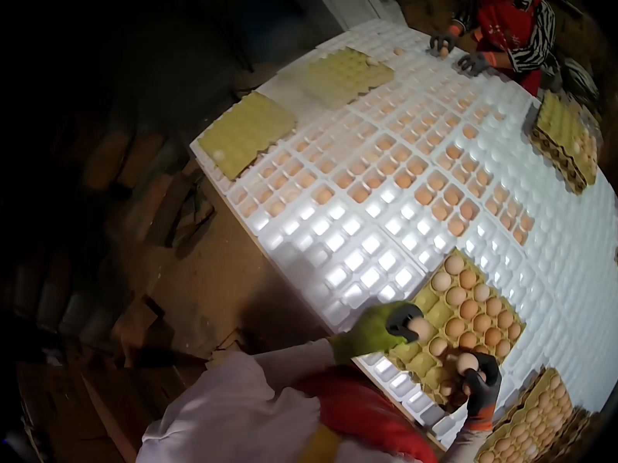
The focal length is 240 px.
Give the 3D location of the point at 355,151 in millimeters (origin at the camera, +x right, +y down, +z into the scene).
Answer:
(134, -227, 638)

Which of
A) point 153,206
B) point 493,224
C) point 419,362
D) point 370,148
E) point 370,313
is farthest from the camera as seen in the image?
point 153,206

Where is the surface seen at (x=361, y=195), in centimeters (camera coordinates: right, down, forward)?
(13.5, -9.1, 59.7)

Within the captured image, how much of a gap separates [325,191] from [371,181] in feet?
0.425

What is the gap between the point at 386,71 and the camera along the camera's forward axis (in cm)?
68.0

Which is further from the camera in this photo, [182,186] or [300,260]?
[182,186]

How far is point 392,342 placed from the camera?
34.7 centimetres

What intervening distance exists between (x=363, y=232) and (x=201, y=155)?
2.117 feet

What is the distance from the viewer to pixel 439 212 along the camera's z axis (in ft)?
1.740

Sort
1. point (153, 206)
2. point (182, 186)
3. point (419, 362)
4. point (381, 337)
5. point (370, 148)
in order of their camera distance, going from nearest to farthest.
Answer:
point (381, 337), point (419, 362), point (370, 148), point (153, 206), point (182, 186)

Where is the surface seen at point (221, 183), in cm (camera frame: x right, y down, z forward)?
(-28.2, -15.5, 71.8)

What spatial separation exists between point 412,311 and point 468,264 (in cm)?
19.3

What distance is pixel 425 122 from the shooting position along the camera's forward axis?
0.609 m

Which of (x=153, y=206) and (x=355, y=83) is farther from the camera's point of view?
(x=153, y=206)

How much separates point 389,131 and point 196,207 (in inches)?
53.78

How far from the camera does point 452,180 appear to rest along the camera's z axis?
1.758 ft

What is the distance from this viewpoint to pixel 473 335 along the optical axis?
0.386 m

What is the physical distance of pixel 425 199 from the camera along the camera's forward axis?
1.806ft

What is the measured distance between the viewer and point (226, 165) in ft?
2.261

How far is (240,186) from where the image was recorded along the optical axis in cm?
68.8

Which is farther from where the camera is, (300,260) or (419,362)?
(300,260)

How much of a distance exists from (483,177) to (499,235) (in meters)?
0.172

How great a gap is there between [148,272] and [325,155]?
6.360 ft
